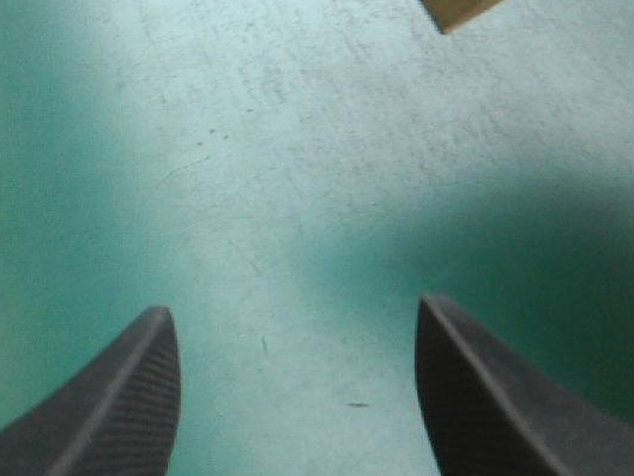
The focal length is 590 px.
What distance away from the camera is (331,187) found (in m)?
0.352

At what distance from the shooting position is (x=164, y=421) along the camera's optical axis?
10.9cm

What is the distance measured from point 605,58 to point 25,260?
40.9 cm

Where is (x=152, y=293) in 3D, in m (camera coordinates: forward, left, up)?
(0.306, 0.085, -0.028)

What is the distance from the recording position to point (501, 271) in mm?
326

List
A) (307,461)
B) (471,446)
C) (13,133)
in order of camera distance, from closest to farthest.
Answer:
(471,446) < (307,461) < (13,133)

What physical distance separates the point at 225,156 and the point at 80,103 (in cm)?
10.9

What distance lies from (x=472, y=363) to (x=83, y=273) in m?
0.263

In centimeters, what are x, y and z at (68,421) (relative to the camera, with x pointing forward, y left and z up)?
(7.8, 3.2, -2.4)

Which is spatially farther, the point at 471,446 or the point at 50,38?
the point at 50,38

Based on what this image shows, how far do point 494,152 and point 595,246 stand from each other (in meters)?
0.080

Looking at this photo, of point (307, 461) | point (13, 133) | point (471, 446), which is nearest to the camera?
point (471, 446)

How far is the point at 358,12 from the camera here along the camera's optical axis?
1.488 ft

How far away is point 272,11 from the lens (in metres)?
0.450

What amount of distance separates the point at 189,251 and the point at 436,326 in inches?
9.25

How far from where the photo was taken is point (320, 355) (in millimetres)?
293

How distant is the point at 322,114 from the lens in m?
0.387

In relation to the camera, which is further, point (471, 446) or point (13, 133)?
point (13, 133)

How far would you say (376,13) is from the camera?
1.488ft

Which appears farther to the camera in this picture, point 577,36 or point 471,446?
point 577,36

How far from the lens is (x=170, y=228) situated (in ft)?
1.081

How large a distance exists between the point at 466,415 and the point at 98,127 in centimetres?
33.5

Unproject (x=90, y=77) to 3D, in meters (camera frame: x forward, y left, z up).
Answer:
(0.398, 0.157, 0.111)
